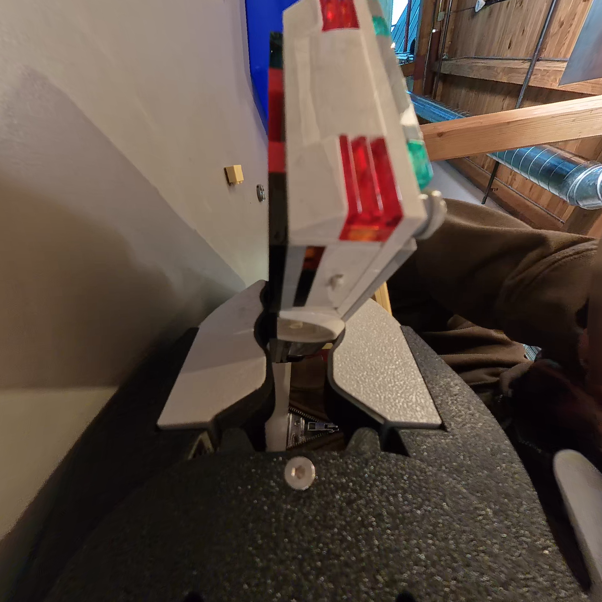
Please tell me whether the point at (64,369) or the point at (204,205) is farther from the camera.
Farther: the point at (204,205)

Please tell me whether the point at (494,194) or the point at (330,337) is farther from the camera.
Farther: the point at (494,194)

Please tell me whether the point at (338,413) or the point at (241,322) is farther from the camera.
Farther: the point at (241,322)

